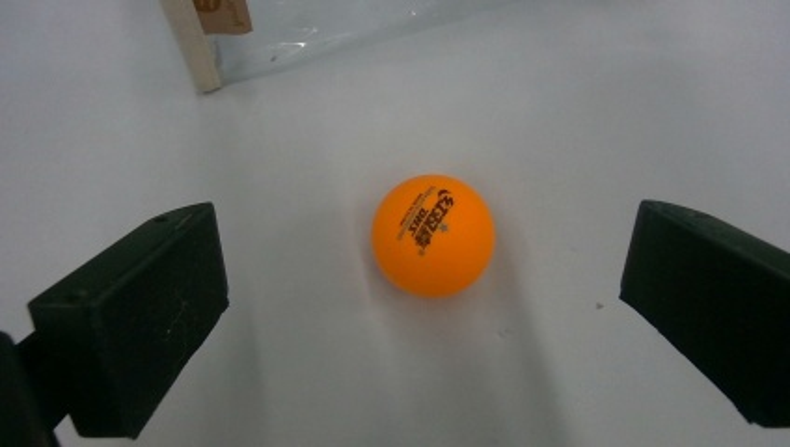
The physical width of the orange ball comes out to 3.8 cm.
